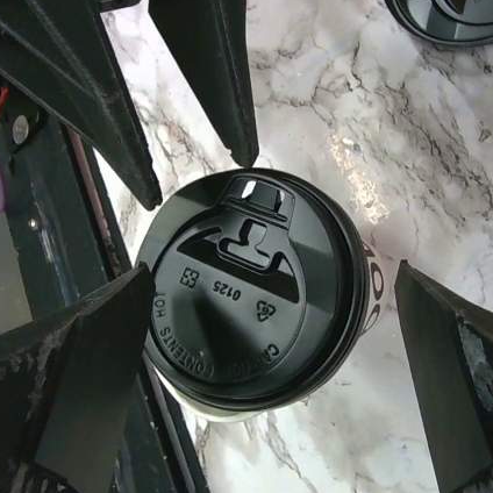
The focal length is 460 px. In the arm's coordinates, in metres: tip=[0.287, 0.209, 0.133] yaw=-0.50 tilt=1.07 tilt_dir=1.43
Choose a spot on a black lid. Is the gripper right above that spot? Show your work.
Black lid: at (254, 255)
Going straight down, the gripper lands at: (272, 280)
Error right in the image ≈ -0.009 m
Error up in the image ≈ 0.008 m
Image right, in the arm's axes = (cos(yaw), sin(yaw)) = (cos(-0.50), sin(-0.50)) = (0.878, -0.479)
Image up, in the arm's axes = (-sin(yaw), cos(yaw)) = (0.479, 0.878)
Move = error right × image right + error up × image up = -0.009 × (0.878, -0.479) + 0.008 × (0.479, 0.878) = (-0.004, 0.011) m
Target = tip + move = (0.287, 0.209) + (-0.004, 0.011) = (0.283, 0.220) m
Length of the move = √((-0.004)² + 0.011²) = 0.012 m
Lined up (within 0.02 m)? 0.012 < 0.02, so yes
